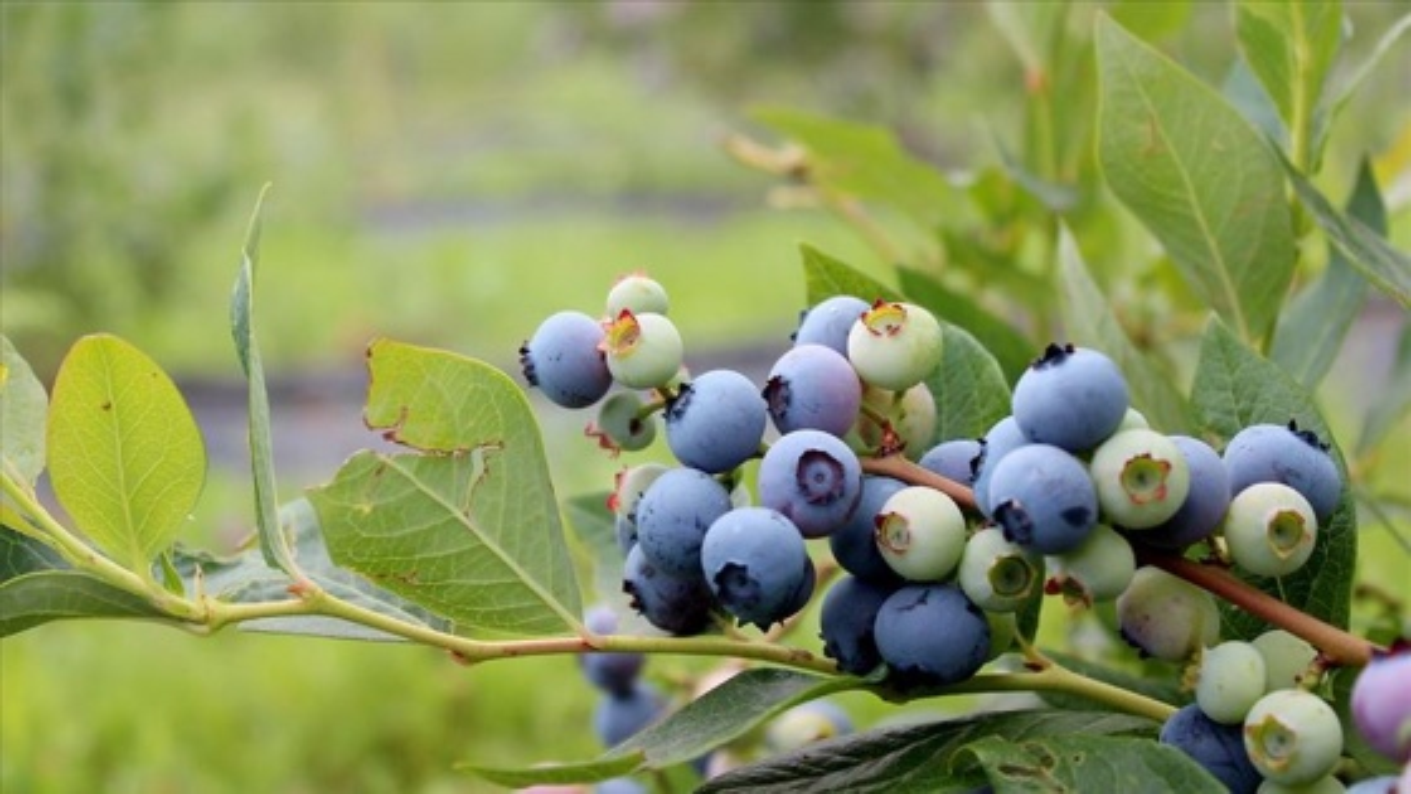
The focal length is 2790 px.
<question>What's the depth to the unripe green berry seen at <1140, 477>?</question>
<answer>13.5 in</answer>
<question>Quick one: depth of the ripe blue blueberry seen at <757, 565>?</question>
<answer>14.0 in</answer>
<question>What's the depth of the blueberry seen at <1069, 399> in this frame?</question>
<answer>13.5 in</answer>
<question>I need to know which is nearer the camera, pixel <1258, 165> or the blueberry cluster seen at <923, 533>.</question>
<answer>The blueberry cluster seen at <923, 533></answer>
<question>What's the depth of pixel <540, 356> in this frame?</question>
<answer>15.1 in</answer>
<question>Quick one: depth of the small young leaf seen at <255, 397>?</question>
<answer>14.8 in</answer>
